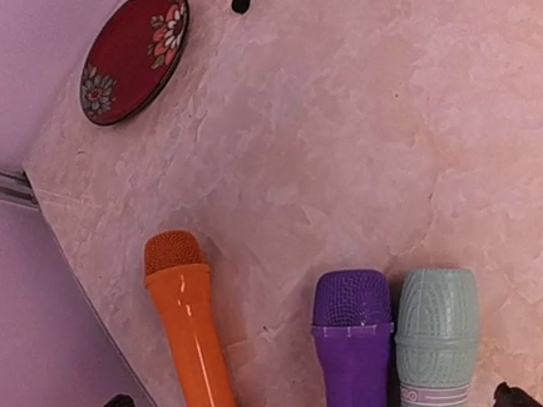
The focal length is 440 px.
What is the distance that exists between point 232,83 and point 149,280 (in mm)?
172

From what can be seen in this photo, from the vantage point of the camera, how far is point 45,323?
0.390 meters

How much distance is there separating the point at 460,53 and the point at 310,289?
185 millimetres

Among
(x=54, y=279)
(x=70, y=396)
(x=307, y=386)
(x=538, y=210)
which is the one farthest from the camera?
(x=54, y=279)

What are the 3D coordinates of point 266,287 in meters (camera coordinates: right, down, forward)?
(-0.004, 0.057, 0.301)

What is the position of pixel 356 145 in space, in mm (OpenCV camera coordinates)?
(56, -39, 288)

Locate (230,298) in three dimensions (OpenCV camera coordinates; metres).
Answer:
(-0.030, 0.068, 0.315)

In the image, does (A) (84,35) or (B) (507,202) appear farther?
(A) (84,35)

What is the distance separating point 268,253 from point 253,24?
0.644ft

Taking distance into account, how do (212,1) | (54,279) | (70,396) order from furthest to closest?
(54,279) → (212,1) → (70,396)

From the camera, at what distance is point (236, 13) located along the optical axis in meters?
0.377

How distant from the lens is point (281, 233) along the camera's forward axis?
30.4 cm

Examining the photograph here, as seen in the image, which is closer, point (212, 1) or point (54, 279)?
point (212, 1)

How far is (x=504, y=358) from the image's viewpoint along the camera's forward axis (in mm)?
212

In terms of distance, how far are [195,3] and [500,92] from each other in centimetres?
30.7

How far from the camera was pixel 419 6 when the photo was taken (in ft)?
0.930

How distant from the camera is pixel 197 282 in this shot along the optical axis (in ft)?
0.969

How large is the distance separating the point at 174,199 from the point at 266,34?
15.6cm

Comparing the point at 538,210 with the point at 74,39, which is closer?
the point at 538,210

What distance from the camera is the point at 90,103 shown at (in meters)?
0.441

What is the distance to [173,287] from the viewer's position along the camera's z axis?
28.9 centimetres

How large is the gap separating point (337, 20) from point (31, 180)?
0.415 m

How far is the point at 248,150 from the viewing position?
0.333 meters
